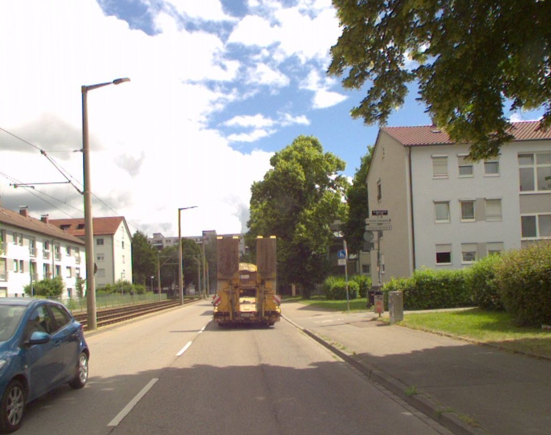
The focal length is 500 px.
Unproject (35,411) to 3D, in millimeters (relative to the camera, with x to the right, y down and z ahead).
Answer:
(-2892, 2298, 5550)

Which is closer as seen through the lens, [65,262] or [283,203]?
[283,203]

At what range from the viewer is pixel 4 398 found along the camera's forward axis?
512 cm

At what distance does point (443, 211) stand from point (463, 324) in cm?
1764

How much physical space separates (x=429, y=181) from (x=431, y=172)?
930 millimetres

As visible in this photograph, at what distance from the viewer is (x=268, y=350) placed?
39.4 feet

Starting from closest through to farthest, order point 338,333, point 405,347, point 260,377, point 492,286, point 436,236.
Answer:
point 260,377, point 405,347, point 338,333, point 492,286, point 436,236

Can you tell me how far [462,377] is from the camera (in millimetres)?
7415

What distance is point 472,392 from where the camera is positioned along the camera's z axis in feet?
21.1

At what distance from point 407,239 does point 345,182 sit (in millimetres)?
22358

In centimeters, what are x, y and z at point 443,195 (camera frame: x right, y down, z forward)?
(969, -108, 3101)

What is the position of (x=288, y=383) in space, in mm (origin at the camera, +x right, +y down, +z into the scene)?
(199, 2642, 7875)

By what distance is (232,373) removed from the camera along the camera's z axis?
8.54m

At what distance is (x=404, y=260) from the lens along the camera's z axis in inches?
1245

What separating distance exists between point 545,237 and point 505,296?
6.51ft

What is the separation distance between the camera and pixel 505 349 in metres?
9.90

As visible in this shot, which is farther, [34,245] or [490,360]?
[34,245]

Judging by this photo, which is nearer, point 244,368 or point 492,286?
point 244,368

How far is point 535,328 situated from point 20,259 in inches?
1920

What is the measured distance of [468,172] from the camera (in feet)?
104

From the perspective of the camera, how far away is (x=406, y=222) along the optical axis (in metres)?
31.1

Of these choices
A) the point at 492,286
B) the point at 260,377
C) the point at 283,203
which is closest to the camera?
the point at 260,377

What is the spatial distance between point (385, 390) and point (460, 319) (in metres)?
9.86
